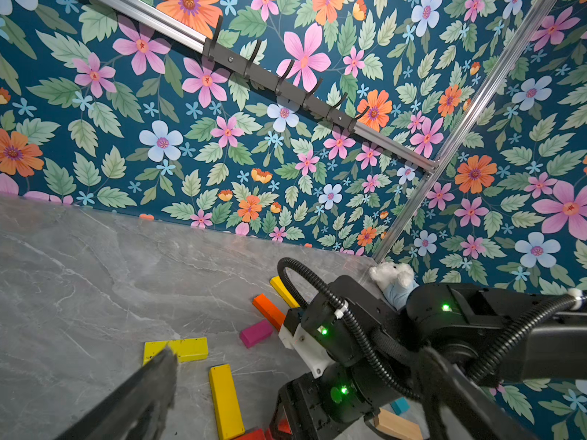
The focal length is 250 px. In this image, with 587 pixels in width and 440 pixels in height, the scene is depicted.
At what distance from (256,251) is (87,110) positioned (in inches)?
18.15

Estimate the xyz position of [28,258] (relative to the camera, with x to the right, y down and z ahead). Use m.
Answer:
(-0.432, 0.059, 0.416)

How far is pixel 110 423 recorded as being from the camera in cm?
6.3

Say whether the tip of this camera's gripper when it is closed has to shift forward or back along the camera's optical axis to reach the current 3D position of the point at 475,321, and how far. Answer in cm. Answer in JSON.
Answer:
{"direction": "forward", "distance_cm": 9.4}

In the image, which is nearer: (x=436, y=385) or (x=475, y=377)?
(x=436, y=385)

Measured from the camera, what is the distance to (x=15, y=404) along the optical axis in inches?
10.87

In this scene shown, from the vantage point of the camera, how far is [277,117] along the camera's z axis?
0.625 metres

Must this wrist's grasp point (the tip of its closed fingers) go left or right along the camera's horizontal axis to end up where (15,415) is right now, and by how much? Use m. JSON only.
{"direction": "left", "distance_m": 0.297}

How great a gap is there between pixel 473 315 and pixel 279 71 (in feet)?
1.871

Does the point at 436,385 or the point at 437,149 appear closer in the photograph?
the point at 436,385

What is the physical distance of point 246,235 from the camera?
0.730 m

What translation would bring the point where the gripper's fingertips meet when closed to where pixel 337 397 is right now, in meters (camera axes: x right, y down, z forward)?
(0.044, 0.126, 0.164)

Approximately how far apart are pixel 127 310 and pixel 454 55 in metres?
0.954

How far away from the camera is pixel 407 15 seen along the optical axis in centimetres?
58.5

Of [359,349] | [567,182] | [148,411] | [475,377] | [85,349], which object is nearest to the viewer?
[148,411]

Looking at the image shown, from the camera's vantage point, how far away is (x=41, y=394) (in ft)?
0.953

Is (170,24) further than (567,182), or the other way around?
(567,182)

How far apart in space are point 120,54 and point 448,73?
809mm

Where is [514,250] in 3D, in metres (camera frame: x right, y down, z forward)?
(0.594, 0.076, 0.641)

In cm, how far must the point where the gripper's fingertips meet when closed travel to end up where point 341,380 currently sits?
20.0

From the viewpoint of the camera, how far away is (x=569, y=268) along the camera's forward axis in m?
0.550

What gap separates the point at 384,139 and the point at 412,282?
395 mm

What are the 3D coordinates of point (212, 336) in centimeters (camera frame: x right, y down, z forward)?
(-14.1, 18.9, 43.3)

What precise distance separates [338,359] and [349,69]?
0.614 meters

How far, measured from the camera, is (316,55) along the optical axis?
573 millimetres

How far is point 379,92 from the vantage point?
0.664 meters

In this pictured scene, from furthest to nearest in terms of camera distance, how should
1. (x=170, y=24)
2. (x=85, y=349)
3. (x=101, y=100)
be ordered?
1. (x=101, y=100)
2. (x=170, y=24)
3. (x=85, y=349)
